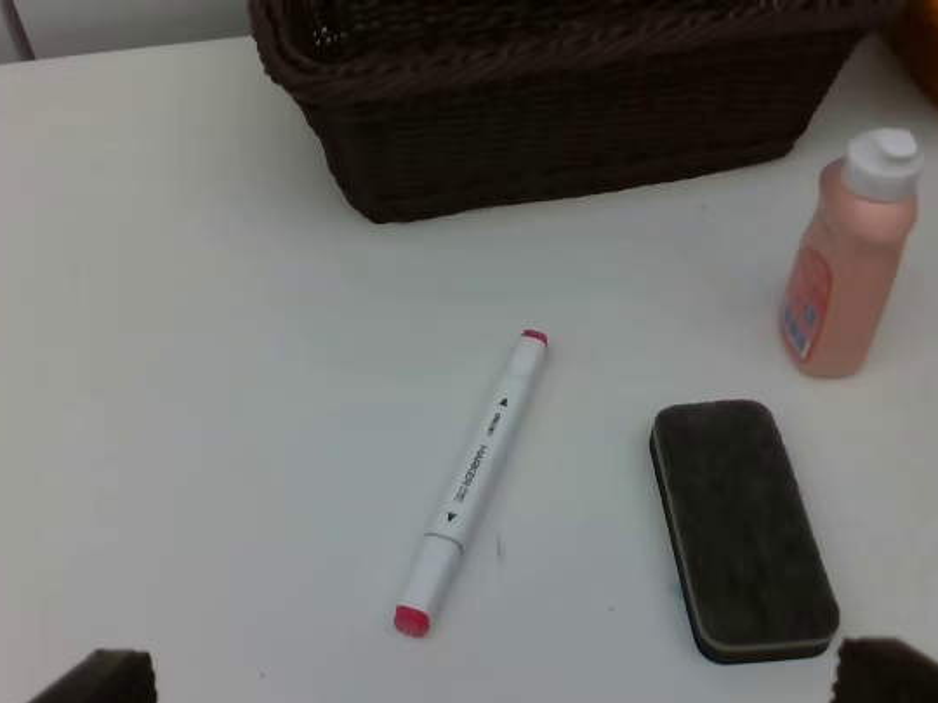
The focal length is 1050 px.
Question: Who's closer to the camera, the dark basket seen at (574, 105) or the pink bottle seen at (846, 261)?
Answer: The pink bottle

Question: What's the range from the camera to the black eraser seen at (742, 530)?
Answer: 17 inches

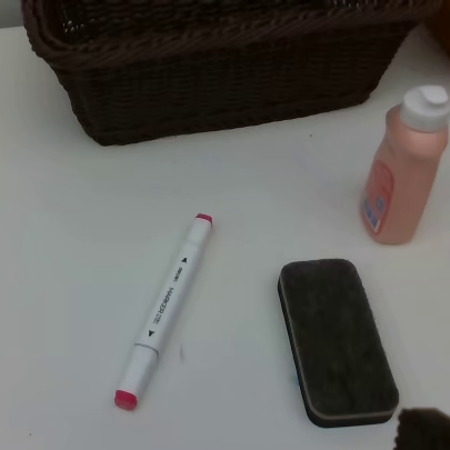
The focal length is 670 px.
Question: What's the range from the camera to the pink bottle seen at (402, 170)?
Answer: 17 inches

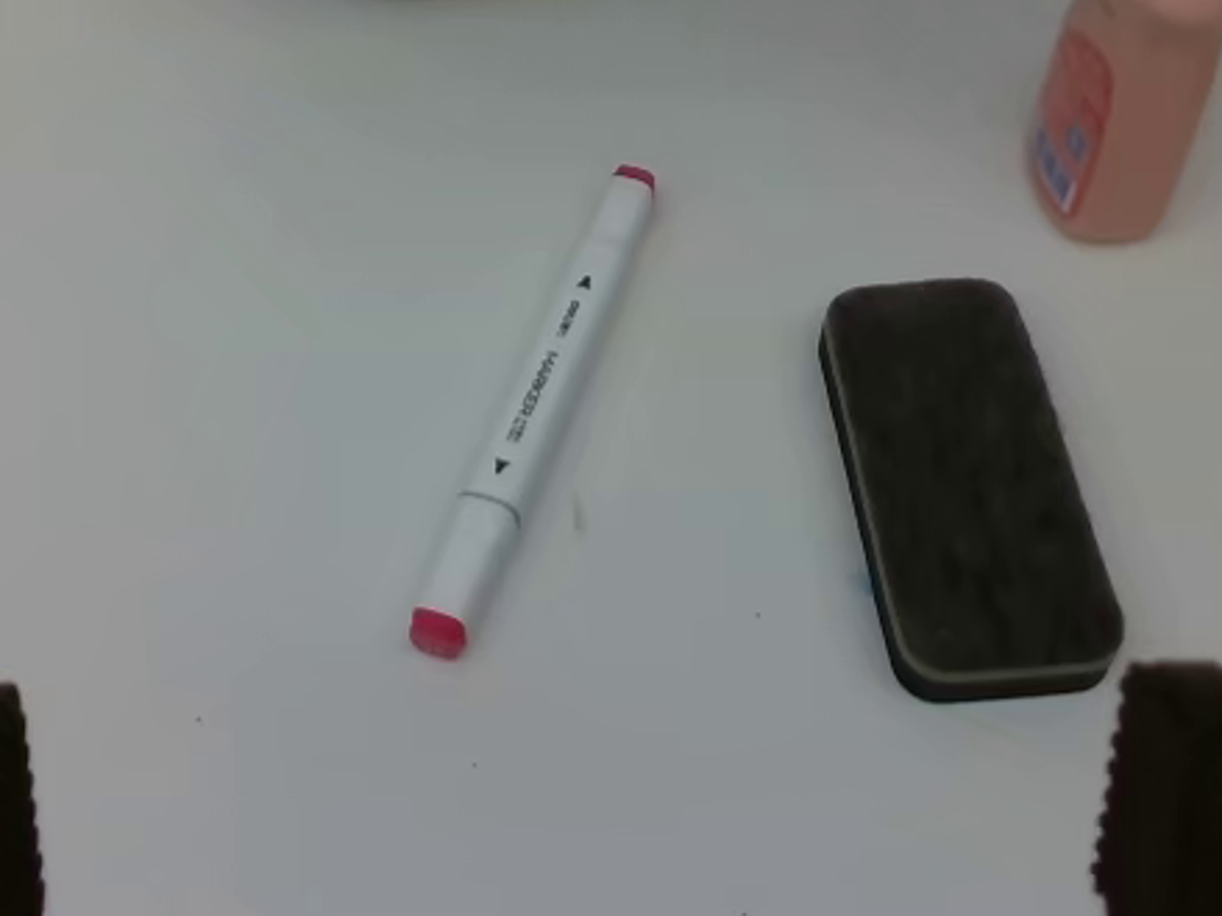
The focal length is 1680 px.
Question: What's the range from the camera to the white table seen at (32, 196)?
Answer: 20 inches

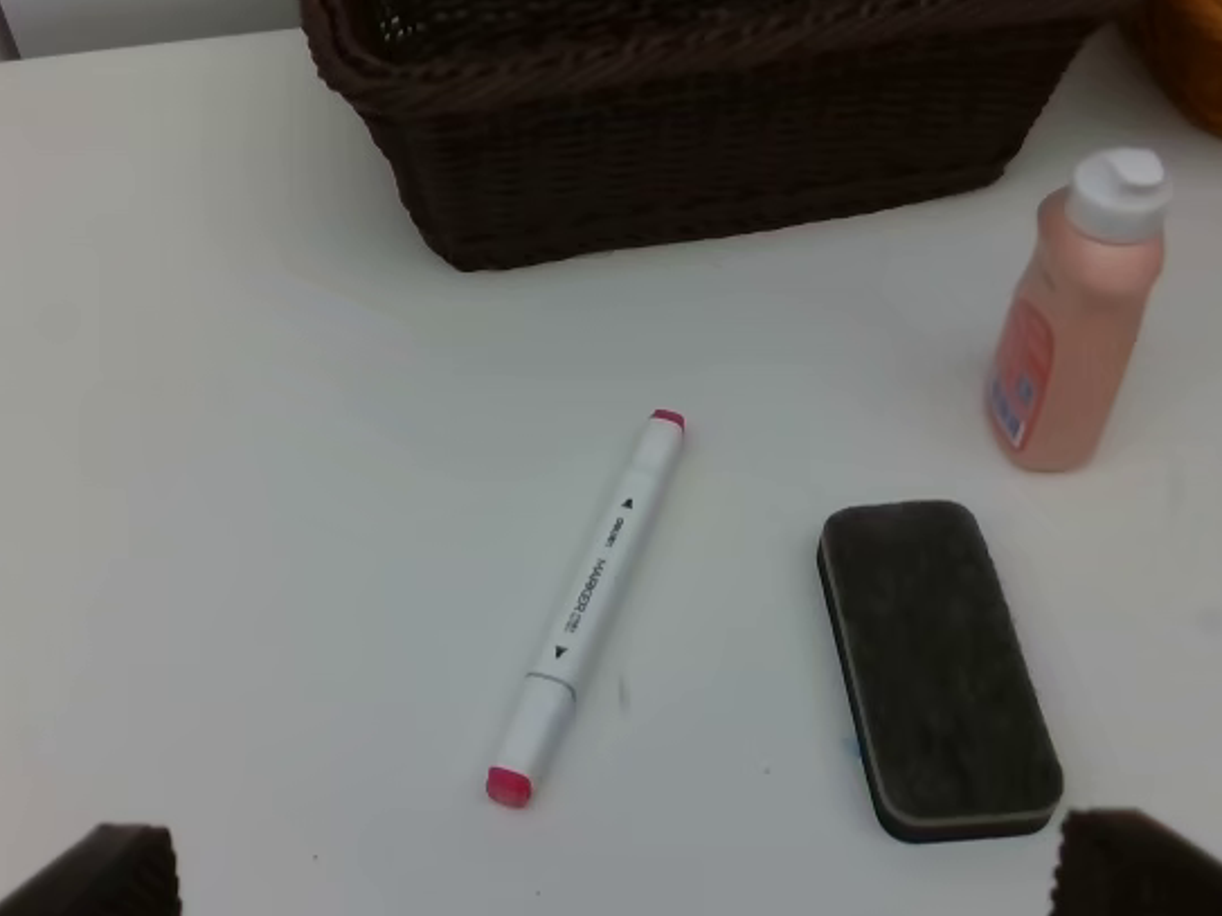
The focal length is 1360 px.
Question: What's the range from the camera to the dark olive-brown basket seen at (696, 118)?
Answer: 20 inches

